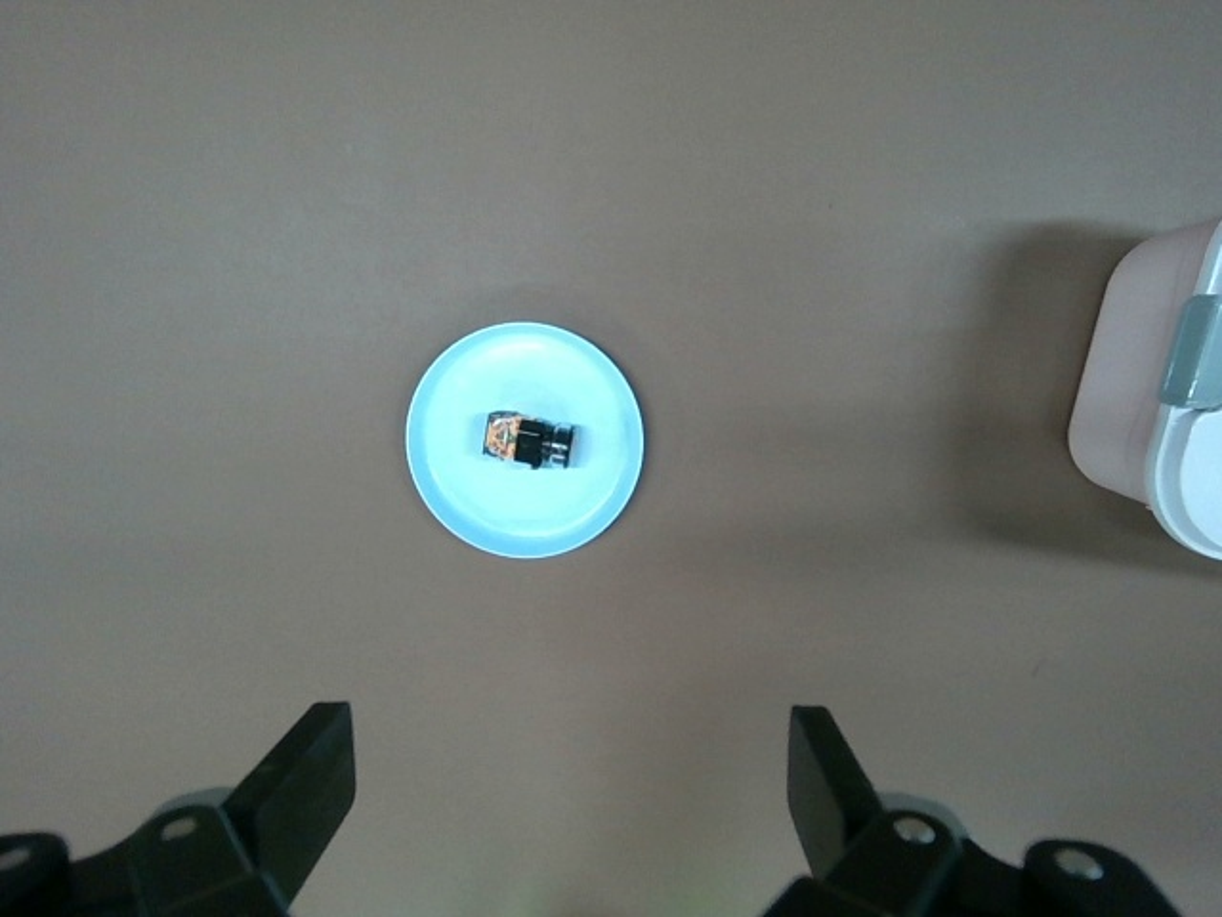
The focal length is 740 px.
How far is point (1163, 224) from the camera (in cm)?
55.9
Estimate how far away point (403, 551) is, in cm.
61.6
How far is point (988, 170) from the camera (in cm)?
55.6
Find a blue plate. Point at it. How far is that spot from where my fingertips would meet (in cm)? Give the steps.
Where the fingertips would meet: pixel (570, 746), depth ≈ 16.4 cm
Blue plate: pixel (459, 501), depth ≈ 60.2 cm
Forward = object depth − fingertip depth = 60.2 − 16.4 = 43.8 cm
Right of the fingertips ≈ -11.8 cm
Down from the fingertips ≈ -3.4 cm
Distance = √(forward² + right² + down²) = √(43.8² + (-11.8)² + (-3.4)²) = 45.5 cm
